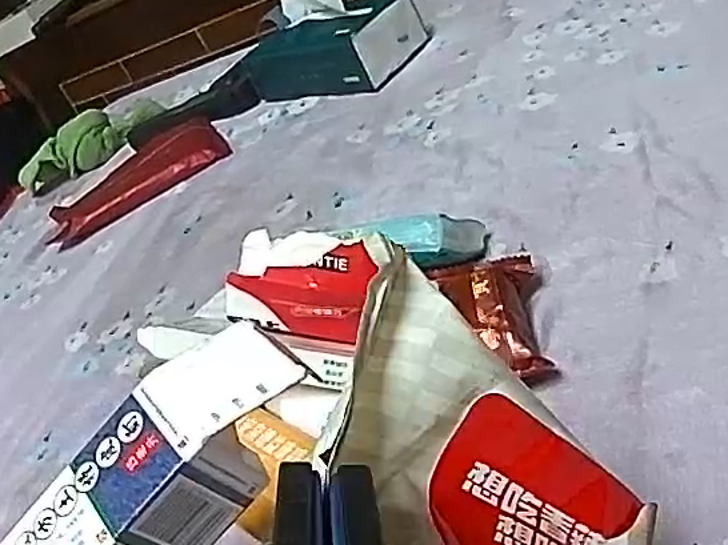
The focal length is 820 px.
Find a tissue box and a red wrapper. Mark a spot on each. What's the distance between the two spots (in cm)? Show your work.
Tissue box: pixel (334, 53), depth ~ 64.9 cm
Red wrapper: pixel (186, 151), depth ~ 70.4 cm
Gap across the image ~ 14.6 cm
Depth gap = 70.4 - 64.9 = 5.5 cm
Straight-line distance = sqrt(gap across the image**2 + depth gap**2) = sqrt(14.6**2 + 5.5**2) = 15.6 cm
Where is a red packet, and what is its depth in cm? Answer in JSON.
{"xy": [526, 511], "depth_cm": 13.5}
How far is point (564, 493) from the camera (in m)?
0.141
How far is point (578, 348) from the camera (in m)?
0.320
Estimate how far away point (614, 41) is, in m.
0.527
